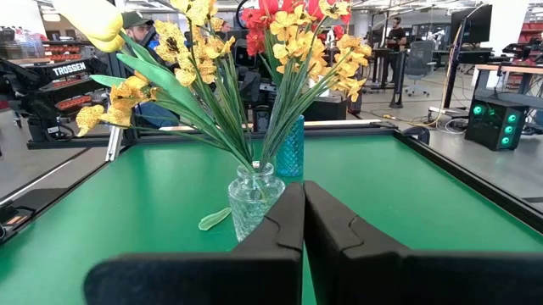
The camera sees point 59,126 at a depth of 78.5 centimeters.
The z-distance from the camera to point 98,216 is 42.9 centimeters.
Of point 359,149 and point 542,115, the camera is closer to point 359,149.
